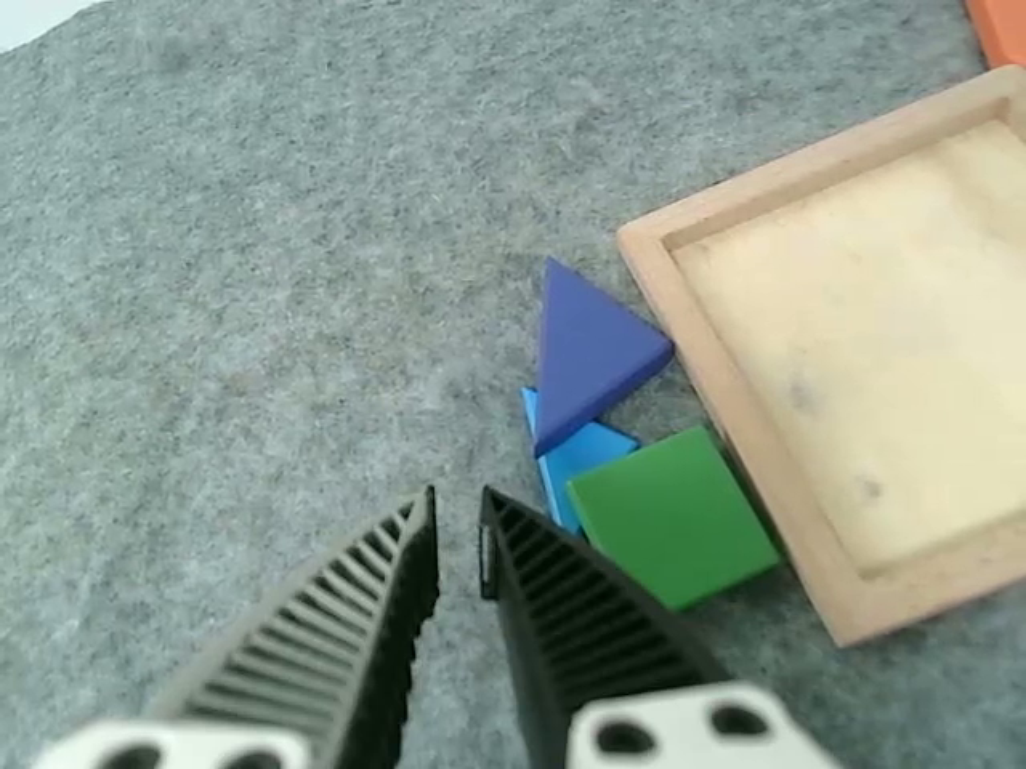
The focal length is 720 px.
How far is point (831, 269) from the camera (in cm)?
19.6
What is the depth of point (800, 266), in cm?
19.9
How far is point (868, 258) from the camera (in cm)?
19.5
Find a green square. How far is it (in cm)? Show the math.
Position in the image: (674, 513)
Edges: (636, 451), (709, 597)
Size in the image = sqrt((709 - 636)^2 + (597 - 451)^2) = 163 px
Real size: about 3.6 cm
Depth = focal length * real size / size in the image = 720 * 3.6 / 163 = 15.9 cm
